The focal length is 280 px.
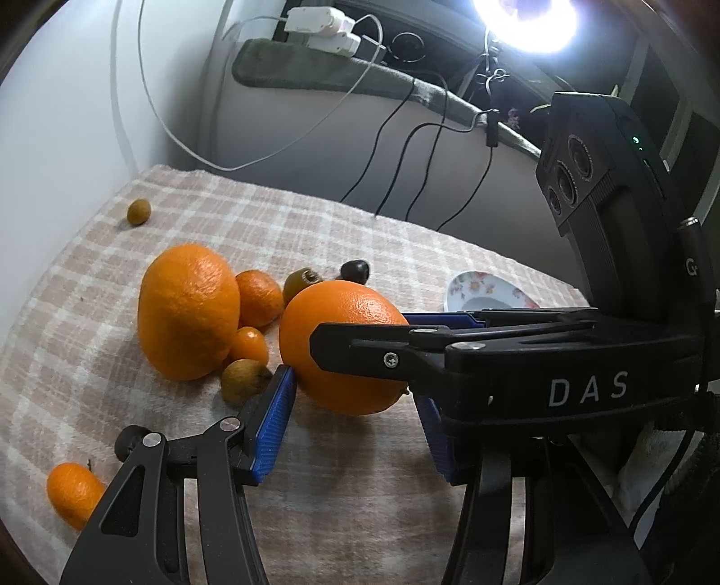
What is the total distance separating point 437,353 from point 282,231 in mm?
226

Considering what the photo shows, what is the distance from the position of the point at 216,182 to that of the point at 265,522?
0.340 metres

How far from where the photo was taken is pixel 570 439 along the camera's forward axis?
0.058m

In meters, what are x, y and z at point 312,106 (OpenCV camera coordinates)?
(-0.068, -0.305, 0.357)

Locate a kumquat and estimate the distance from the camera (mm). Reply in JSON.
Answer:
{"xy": [249, 344], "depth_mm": 151}

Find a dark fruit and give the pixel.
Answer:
(130, 438)

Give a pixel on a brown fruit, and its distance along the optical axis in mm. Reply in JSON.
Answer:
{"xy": [240, 380], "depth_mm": 129}

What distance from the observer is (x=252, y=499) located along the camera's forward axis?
0.106 m

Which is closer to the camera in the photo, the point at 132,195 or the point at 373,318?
the point at 373,318

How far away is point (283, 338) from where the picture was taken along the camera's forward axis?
12.8 centimetres

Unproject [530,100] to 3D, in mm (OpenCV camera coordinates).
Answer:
(786, -892, 812)

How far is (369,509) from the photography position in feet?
0.393

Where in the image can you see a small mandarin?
(73,492)

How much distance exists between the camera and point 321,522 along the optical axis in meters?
0.108

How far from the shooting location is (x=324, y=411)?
6.13 inches

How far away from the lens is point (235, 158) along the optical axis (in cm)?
41.4

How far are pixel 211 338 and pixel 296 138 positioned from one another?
15.67 inches

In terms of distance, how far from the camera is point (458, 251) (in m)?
0.360

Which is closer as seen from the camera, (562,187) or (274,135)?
(562,187)

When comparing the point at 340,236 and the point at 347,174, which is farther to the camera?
the point at 347,174

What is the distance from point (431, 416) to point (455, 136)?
1.528ft
